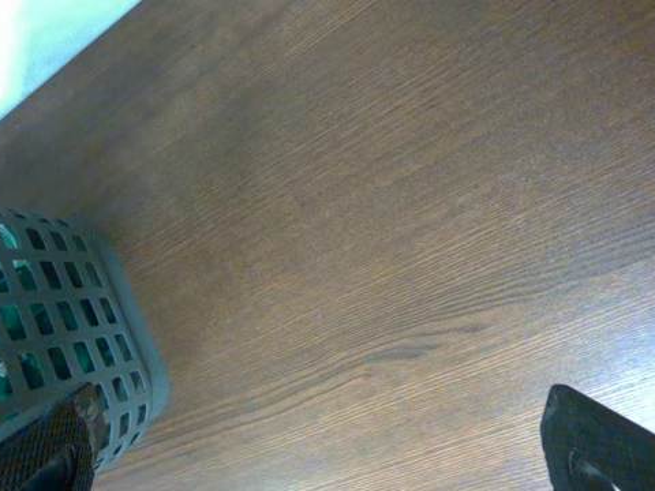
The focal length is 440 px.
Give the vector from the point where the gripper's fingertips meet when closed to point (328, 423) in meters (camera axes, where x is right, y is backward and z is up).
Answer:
(0.002, -0.284, -0.118)

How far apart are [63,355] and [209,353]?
0.125 meters

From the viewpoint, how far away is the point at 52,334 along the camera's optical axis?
327 millimetres

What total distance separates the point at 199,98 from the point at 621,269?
380mm

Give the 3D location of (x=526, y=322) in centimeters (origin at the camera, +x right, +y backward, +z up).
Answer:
(14.9, -33.2, -5.8)

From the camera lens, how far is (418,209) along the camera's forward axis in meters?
0.356

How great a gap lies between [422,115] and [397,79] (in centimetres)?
3.7

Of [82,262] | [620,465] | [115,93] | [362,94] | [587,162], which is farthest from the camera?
[115,93]

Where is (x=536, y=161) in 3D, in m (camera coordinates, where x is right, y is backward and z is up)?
(0.156, -0.329, 0.063)

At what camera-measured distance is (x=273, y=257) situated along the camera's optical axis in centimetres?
39.5

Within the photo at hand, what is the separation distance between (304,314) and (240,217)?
0.106 meters

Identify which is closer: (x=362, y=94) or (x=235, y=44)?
(x=362, y=94)

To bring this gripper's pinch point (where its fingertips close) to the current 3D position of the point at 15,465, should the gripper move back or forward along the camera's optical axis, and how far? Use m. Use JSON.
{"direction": "back", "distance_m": 0.026}

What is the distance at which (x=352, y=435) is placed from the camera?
0.372 m

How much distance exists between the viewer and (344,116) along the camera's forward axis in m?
0.375

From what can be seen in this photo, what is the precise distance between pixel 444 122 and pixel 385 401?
231 mm

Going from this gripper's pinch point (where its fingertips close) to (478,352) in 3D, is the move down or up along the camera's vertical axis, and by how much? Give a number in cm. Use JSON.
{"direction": "down", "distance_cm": 4.8}

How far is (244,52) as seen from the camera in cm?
40.4

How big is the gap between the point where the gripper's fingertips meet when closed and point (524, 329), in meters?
0.281

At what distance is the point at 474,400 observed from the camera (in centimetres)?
34.3

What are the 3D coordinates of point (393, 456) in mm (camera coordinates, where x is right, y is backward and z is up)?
(54, -362, -172)

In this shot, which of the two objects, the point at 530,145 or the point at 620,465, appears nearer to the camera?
the point at 620,465

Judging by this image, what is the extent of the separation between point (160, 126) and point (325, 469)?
354 millimetres

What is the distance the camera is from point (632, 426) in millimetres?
73

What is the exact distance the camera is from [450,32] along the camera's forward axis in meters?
0.349

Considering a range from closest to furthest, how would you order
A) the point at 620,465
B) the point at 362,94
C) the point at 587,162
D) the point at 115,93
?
the point at 620,465 < the point at 587,162 < the point at 362,94 < the point at 115,93

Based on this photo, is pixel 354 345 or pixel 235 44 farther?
pixel 235 44
